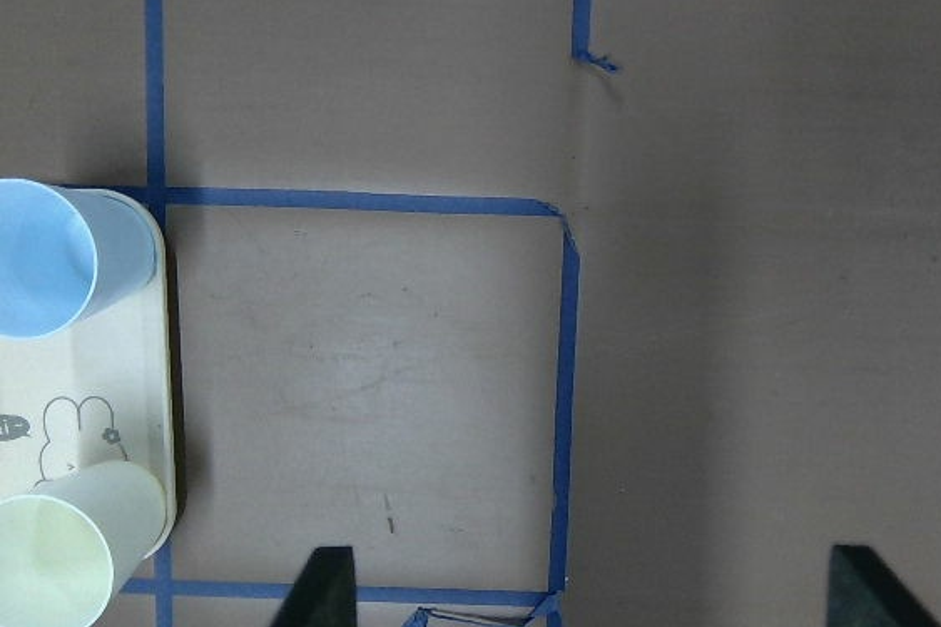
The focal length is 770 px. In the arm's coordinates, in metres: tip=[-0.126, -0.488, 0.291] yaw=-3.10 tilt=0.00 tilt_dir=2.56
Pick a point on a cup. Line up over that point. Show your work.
Cup: pixel (76, 537)
Spot straight below the gripper: (560, 326)
Offset right in the picture ≈ -0.289 m
Offset up in the picture ≈ -0.123 m
Picture right, in the arm's axes = (cos(yaw), sin(yaw)) = (cos(-3.10), sin(-3.10)) = (-0.999, -0.042)
Picture up, in the arm's axes = (-sin(yaw), cos(yaw)) = (0.042, -0.999)
Move = offset right × picture right + offset up × picture up = -0.289 × (-0.999, -0.042) + (-0.123) × (0.042, -0.999) = (0.284, 0.135) m
Goal = tip + move = (-0.126, -0.488) + (0.284, 0.135) = (0.158, -0.353) m
Length of the move = √(0.284² + 0.135²) = 0.314 m
Lined up already (within 0.02 m)? 0.314 ≥ 0.02, so no
